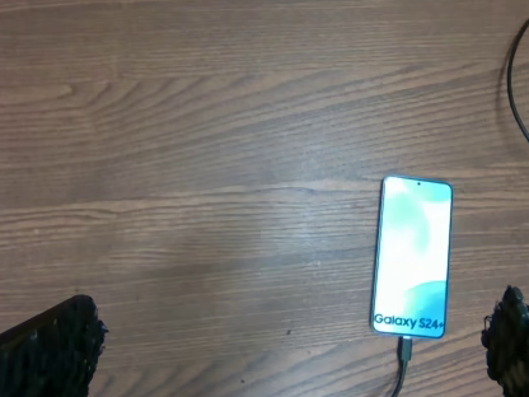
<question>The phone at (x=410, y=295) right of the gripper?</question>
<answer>yes</answer>
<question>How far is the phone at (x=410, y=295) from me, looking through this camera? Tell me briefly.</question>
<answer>Somewhere near 0.413 m.</answer>
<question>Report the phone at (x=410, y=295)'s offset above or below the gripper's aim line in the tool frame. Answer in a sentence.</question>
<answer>It's 0.219 m down in the gripper's frame.</answer>
